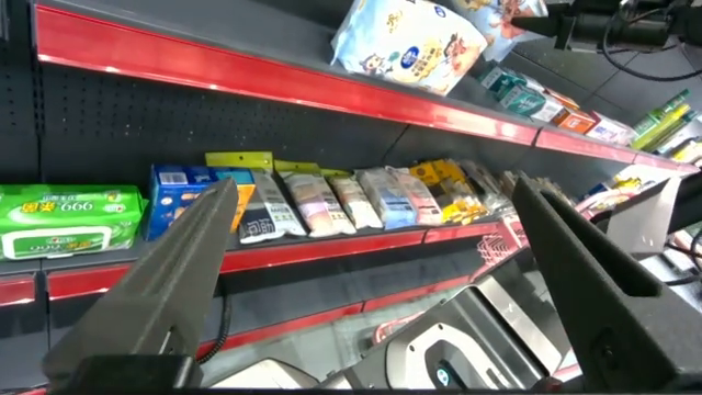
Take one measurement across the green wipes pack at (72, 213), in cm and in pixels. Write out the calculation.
True span ≈ 10.8 cm
Edge pixels: (72, 185), (72, 254)
Span in pixels = 254 - 185 = 69 px
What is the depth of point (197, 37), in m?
0.332
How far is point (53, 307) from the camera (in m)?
0.825
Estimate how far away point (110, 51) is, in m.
0.303
